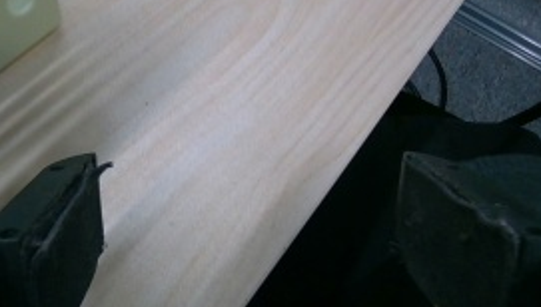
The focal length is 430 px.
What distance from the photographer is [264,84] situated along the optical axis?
146 millimetres

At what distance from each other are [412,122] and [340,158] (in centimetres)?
17.0

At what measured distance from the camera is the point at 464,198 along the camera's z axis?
0.264 feet

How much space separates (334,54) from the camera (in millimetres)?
159

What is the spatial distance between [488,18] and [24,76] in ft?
4.701

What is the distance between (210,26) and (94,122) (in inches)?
2.14

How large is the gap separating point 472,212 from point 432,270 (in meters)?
0.017

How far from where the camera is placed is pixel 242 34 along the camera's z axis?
153mm

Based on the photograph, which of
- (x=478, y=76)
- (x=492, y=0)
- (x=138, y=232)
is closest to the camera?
(x=138, y=232)

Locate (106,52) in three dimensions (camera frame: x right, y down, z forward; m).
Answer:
(-0.054, -0.033, 0.137)

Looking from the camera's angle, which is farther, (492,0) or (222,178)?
(492,0)

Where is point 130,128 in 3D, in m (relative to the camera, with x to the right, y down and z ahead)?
(-0.042, -0.008, 0.127)

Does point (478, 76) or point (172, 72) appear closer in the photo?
point (172, 72)

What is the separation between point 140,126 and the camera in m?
0.128

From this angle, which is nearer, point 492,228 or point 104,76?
point 492,228

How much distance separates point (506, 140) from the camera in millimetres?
282

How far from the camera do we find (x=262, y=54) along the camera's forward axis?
151 mm

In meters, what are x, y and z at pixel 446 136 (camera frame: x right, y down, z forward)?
(0.109, -0.011, 0.288)

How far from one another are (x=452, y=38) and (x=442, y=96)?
22.6 cm

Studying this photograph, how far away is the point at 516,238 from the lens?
69 mm

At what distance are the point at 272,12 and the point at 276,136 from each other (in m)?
0.052

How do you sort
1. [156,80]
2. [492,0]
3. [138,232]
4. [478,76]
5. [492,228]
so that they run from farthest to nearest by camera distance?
[492,0], [478,76], [156,80], [138,232], [492,228]

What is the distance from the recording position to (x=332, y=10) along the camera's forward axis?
0.553 ft
